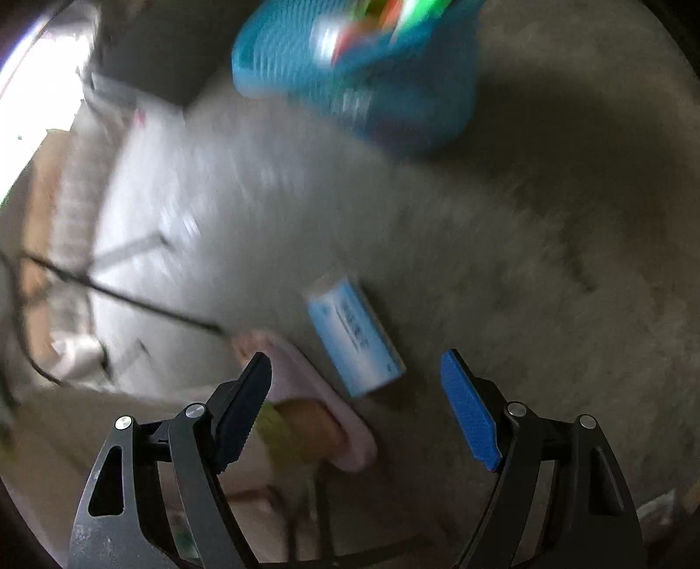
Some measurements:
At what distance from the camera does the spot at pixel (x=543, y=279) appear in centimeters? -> 23.2 cm.
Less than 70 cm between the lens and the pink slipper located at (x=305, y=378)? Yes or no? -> Yes.
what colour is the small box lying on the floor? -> light blue and white
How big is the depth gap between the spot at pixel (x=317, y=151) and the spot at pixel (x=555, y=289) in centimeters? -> 13.4 cm.
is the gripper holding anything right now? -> no, its jaws are open and there's nothing between them.
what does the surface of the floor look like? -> it's grey and blotchy, with some darker stained patches.
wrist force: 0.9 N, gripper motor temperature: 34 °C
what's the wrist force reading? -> 0.9 N
